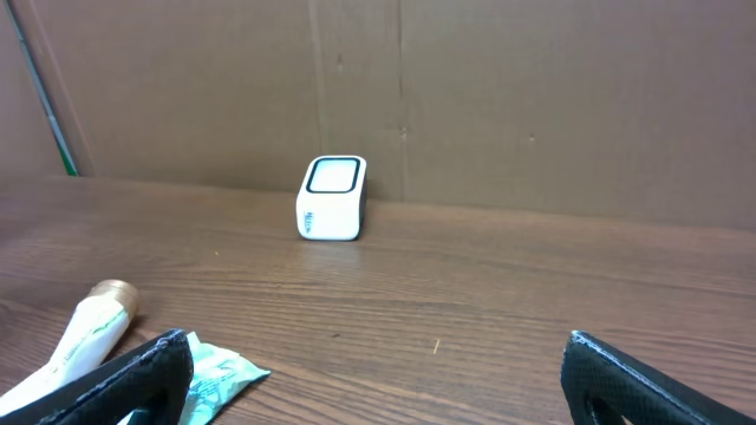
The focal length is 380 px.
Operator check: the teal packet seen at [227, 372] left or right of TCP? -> Left.
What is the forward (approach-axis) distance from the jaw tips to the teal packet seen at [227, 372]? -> 15.1 cm.
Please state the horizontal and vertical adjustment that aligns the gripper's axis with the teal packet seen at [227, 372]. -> 11.9 cm to the left; 17.3 cm down.
